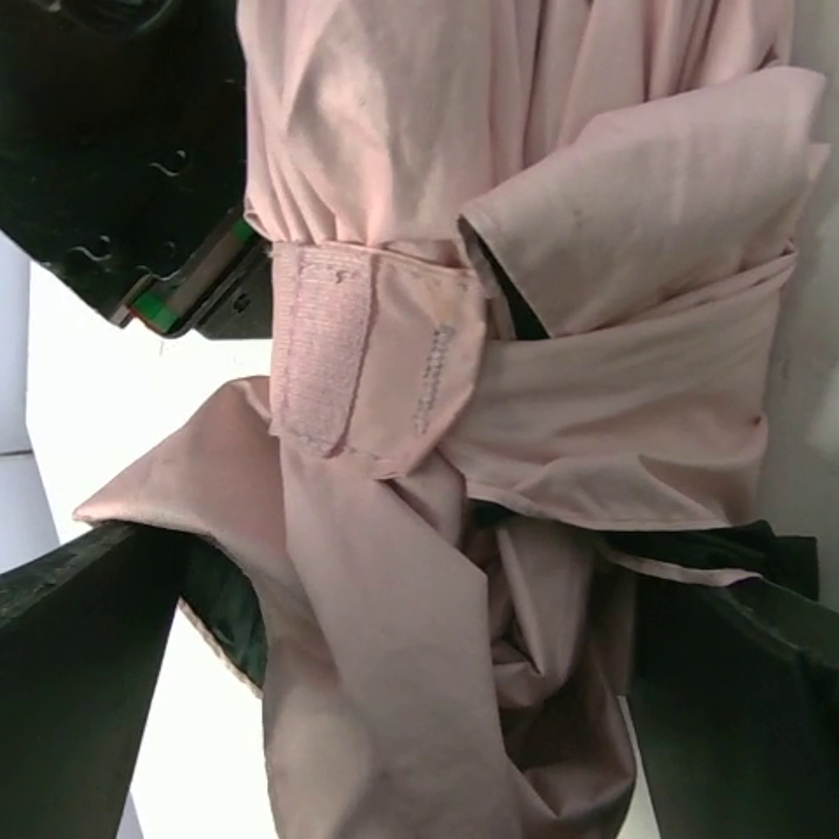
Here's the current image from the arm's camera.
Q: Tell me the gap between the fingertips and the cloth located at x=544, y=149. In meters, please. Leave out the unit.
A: 0.080
